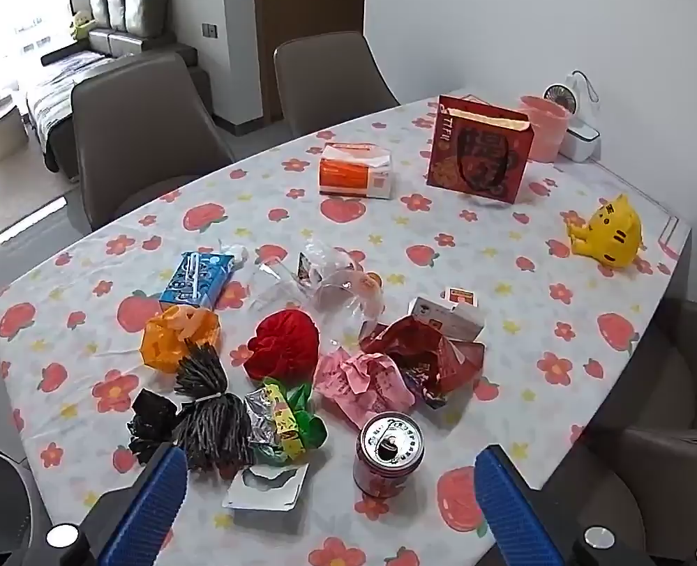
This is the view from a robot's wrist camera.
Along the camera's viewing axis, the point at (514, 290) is 63 centimetres out.
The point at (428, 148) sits 92 centimetres from the camera.
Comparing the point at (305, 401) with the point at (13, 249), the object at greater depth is the point at (13, 249).
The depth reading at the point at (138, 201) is 123 centimetres.
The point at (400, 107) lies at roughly 108 centimetres from the camera.
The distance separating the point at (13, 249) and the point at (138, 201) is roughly 132 centimetres.
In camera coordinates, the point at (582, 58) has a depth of 88 centimetres.
